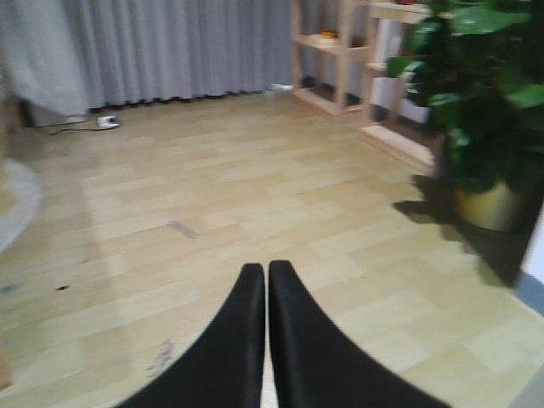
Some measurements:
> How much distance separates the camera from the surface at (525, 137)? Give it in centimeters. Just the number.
147.7
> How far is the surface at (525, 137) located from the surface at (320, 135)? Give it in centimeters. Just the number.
139.3
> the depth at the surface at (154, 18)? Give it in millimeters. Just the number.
2986
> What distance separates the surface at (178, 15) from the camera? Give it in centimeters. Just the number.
302.7
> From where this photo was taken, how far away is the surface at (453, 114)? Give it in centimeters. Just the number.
150.7
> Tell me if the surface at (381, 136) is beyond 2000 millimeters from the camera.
Yes.
